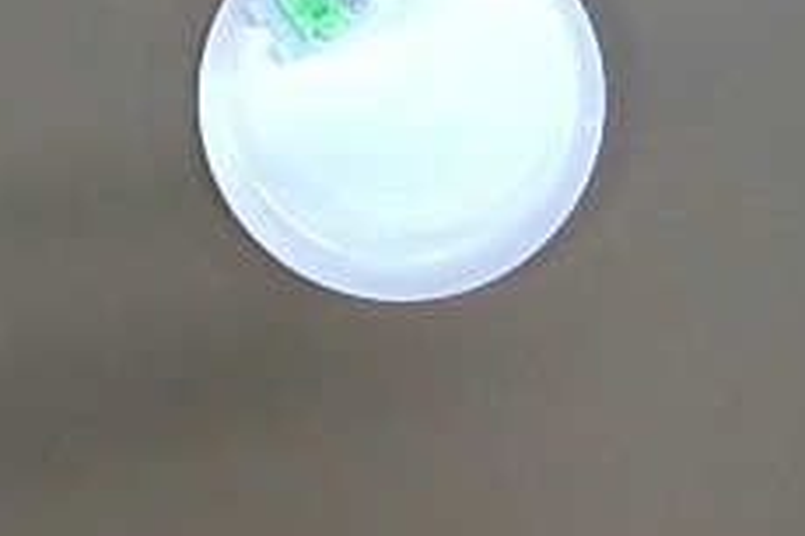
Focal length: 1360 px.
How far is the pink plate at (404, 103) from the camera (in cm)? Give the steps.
True size ≈ 18.4 cm
Opposite edges: (223, 188), (583, 8)
Size in the image = √((583 - 223)² + (188 - 8)²) = 402 px
Depth = focal length · true size / size in the image = 1360 · 18.4 / 402 = 62.2 cm
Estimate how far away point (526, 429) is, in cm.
64.6
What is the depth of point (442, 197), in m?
0.634
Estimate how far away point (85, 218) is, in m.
0.641
